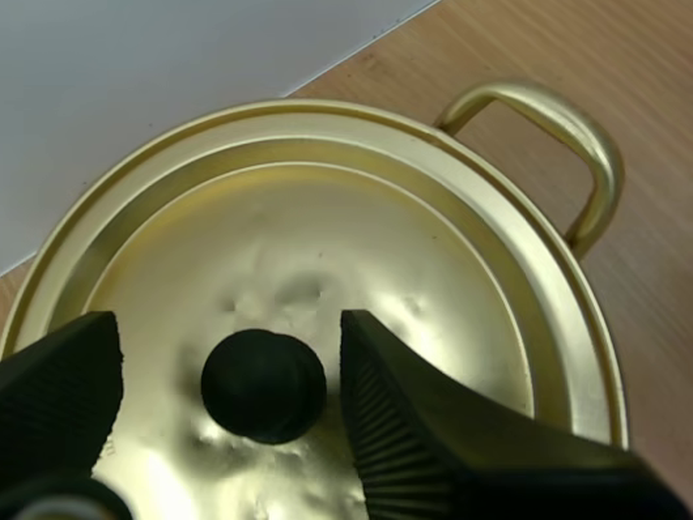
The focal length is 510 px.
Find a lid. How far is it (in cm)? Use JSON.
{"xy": [270, 216], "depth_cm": 16.0}
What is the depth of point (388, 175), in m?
0.157
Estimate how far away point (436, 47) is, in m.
0.250
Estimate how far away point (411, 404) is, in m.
0.071
